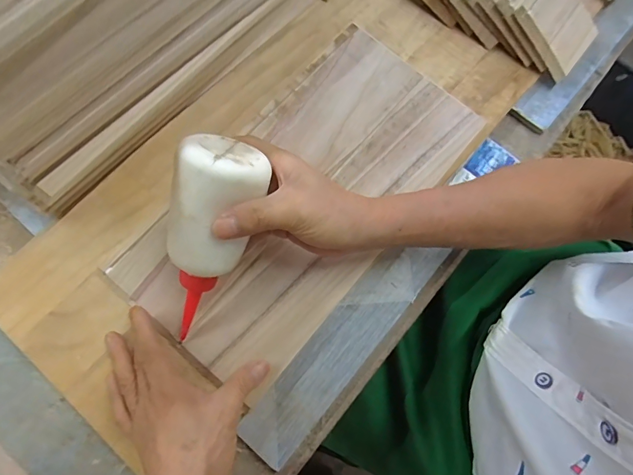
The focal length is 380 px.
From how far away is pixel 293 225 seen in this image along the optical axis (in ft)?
0.864

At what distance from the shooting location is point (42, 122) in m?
0.284

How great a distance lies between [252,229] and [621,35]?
0.546m

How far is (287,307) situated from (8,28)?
10.57 inches

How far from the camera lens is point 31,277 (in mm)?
351

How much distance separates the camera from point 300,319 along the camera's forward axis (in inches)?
13.76

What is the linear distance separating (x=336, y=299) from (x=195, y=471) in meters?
0.174

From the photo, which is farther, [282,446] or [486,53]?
[486,53]

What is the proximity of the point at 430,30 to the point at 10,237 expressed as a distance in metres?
0.510

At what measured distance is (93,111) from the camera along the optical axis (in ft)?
1.027

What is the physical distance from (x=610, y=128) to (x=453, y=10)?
105.9cm

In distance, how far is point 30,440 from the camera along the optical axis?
0.327 m

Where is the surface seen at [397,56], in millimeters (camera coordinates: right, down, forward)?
(93, -206, 440)

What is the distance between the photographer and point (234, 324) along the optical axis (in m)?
0.345

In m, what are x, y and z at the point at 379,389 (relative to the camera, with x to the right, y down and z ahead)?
(0.070, 0.168, 0.428)

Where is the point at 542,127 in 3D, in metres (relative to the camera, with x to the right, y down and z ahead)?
(0.260, -0.127, 0.443)

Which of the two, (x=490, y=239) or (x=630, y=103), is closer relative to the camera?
(x=490, y=239)

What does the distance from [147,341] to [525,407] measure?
0.955 feet

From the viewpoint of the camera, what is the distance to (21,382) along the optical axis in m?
0.339

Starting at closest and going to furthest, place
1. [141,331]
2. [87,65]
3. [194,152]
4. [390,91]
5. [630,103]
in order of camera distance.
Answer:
[194,152] → [87,65] → [141,331] → [390,91] → [630,103]

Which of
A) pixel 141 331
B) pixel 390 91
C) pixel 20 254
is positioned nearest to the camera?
pixel 141 331

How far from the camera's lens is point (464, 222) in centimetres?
30.5

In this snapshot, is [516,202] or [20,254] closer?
[516,202]
